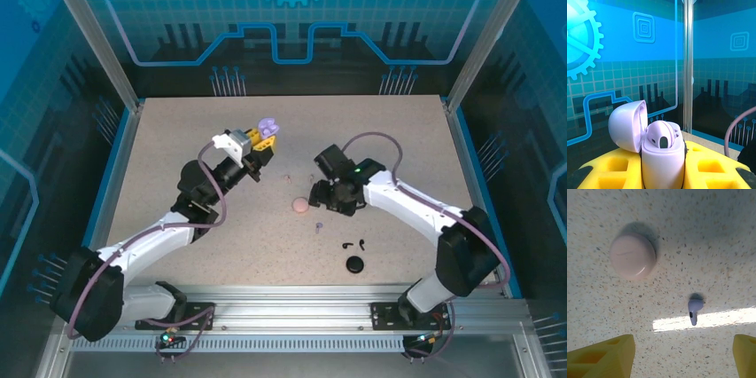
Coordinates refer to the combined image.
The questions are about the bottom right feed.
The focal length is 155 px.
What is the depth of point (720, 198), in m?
0.139
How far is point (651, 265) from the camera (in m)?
0.158
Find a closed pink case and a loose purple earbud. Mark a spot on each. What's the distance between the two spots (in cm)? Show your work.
Closed pink case: pixel (632, 256), depth ~ 15.1 cm
Loose purple earbud: pixel (693, 309), depth ~ 16.4 cm
Gap in the image plane ~ 8.1 cm
Depth gap = 16.4 - 15.1 = 1.3 cm
Total distance = sqrt(gap in the image plane**2 + depth gap**2) = sqrt(8.1**2 + 1.3**2) = 8.2 cm
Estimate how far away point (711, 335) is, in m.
0.178
